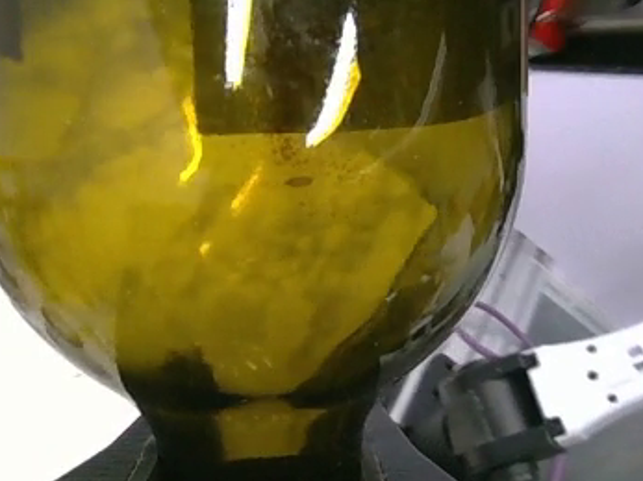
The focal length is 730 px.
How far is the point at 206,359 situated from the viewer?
0.255 ft

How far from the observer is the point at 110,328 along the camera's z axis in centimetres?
7.8

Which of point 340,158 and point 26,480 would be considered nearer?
point 340,158

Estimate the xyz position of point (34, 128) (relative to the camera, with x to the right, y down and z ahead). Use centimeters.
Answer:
(-2.9, -1.1, 7.5)

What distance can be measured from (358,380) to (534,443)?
0.418 meters

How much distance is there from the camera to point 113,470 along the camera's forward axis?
0.092m

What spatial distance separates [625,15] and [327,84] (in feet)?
0.275

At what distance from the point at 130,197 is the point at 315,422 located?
0.035 metres

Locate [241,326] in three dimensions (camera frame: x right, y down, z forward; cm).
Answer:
(-0.8, 0.9, 7.6)

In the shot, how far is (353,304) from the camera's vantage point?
0.079 metres

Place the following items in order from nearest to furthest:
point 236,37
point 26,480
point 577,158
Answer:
point 236,37, point 26,480, point 577,158

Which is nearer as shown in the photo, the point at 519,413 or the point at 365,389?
the point at 365,389

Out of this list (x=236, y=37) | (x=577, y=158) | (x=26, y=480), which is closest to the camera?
(x=236, y=37)

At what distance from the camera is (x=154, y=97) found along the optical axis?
0.070 meters

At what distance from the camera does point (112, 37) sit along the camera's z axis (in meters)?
0.070

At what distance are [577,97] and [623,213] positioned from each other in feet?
0.432

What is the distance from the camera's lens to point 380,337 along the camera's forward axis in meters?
0.083

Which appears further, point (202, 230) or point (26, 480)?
point (26, 480)

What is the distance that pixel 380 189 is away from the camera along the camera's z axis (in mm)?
77

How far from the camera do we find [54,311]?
0.263 feet

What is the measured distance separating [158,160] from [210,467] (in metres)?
0.045

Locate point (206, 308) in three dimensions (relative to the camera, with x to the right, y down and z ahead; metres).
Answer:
(-0.012, 0.007, 0.075)

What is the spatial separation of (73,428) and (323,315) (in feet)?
1.459
